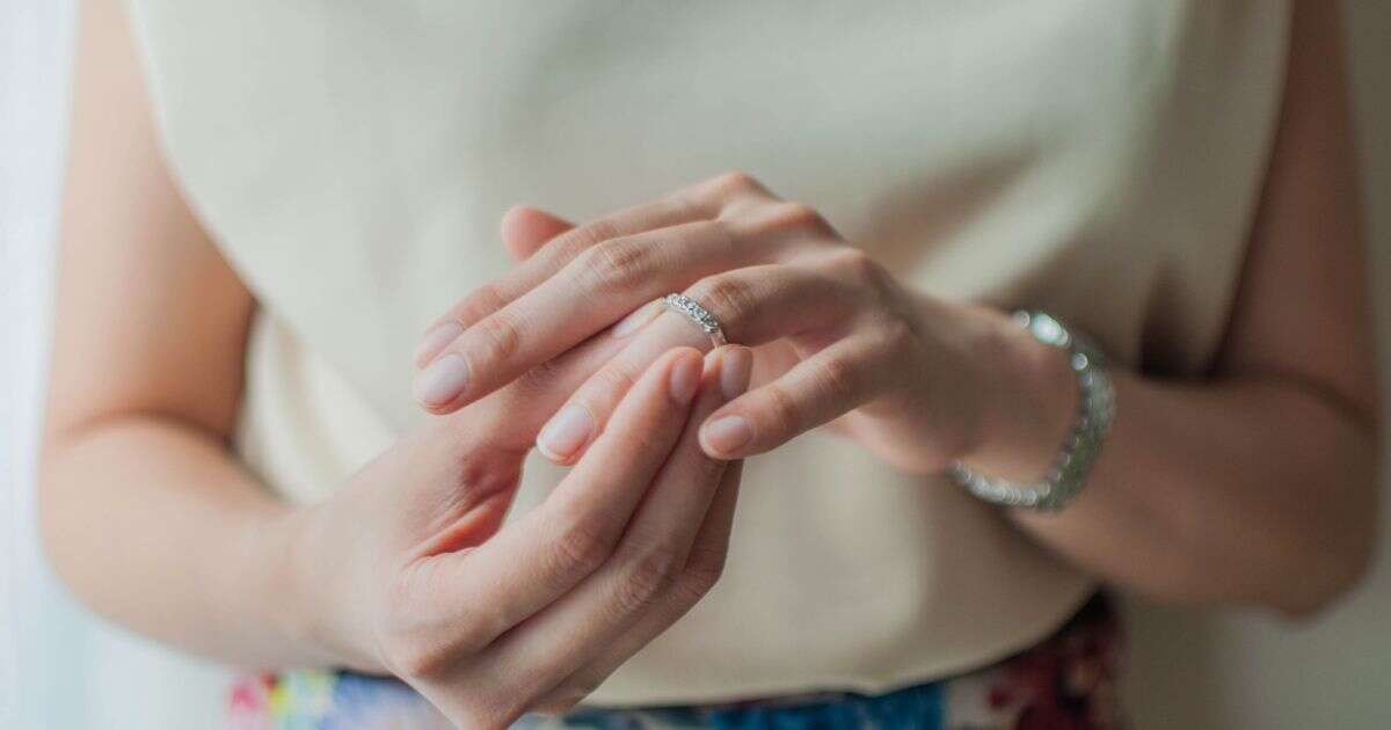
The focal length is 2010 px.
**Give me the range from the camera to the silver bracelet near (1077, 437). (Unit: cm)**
62.9

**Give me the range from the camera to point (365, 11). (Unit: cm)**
60.8

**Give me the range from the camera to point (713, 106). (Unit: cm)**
61.9

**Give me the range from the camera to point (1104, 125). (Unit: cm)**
62.6

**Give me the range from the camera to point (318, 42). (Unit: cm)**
61.3

